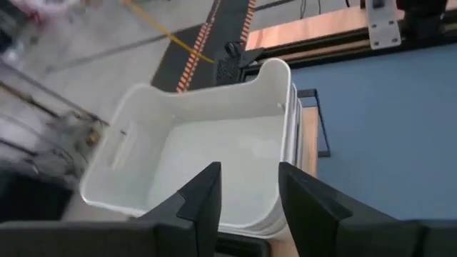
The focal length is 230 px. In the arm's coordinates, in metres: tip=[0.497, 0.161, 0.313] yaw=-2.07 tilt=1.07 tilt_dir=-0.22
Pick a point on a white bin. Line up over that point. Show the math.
White bin: at (230, 125)
Spot straight below the gripper: below the picture
Offset right in the picture ≈ -0.084 m
Offset up in the picture ≈ 0.162 m
Picture right, in the arm's axes = (cos(yaw), sin(yaw)) = (cos(-2.07), sin(-2.07)) = (-0.479, -0.878)
Picture up, in the arm's axes = (-sin(yaw), cos(yaw)) = (0.878, -0.479)
Move = offset right × picture right + offset up × picture up = -0.084 × (-0.479, -0.878) + 0.162 × (0.878, -0.479) = (0.182, -0.004) m
New position = tip + move = (0.497, 0.161) + (0.182, -0.004) = (0.679, 0.157) m
Distance to move = √(0.182² + (-0.004)²) = 0.182 m
Lined up before moving (within 0.02 m)? 0.182 ≥ 0.02, so no
